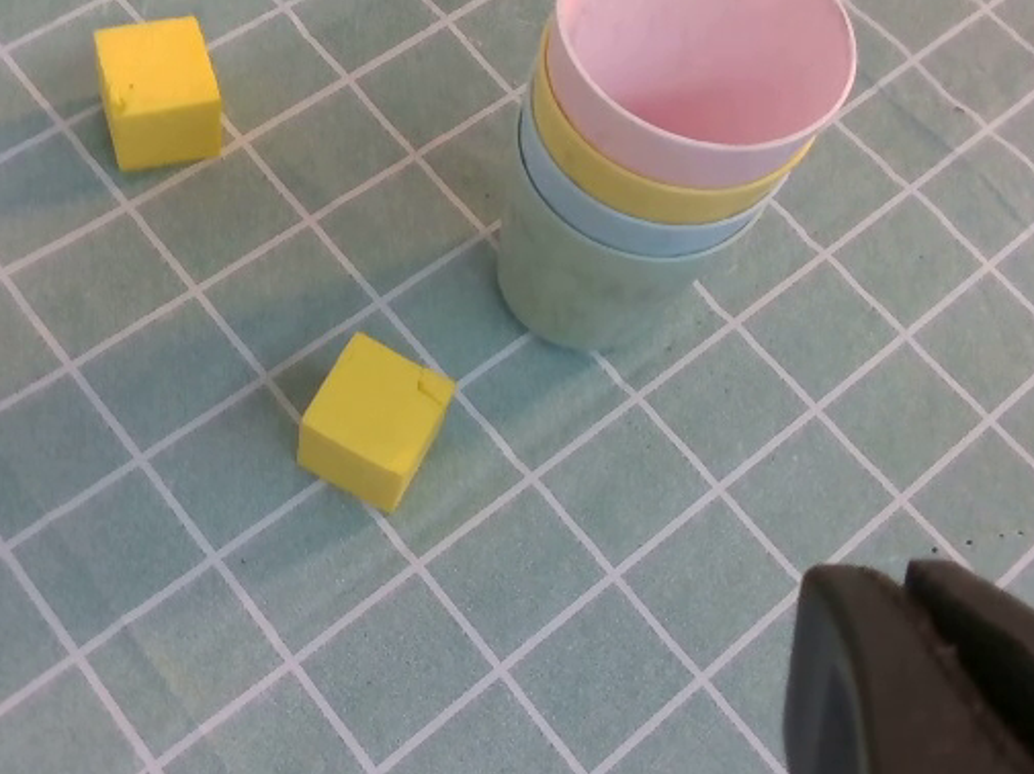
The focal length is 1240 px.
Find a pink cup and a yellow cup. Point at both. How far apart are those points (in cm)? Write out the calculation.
Pink cup: pixel (701, 46), depth ≈ 35.9 cm
Yellow cup: pixel (615, 185), depth ≈ 32.8 cm
Offset in the image plane ≈ 5.3 cm
Depth offset = 35.9 - 32.8 = 3.1 cm
Total distance = √(offset in the image plane² + depth offset²) = √(5.3² + 3.1²) = 6.1 cm
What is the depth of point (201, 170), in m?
0.440
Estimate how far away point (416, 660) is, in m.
0.375
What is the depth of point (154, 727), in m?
0.358
